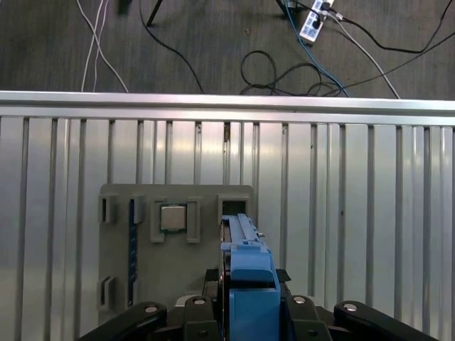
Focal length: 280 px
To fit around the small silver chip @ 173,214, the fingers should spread 32 millimetres.
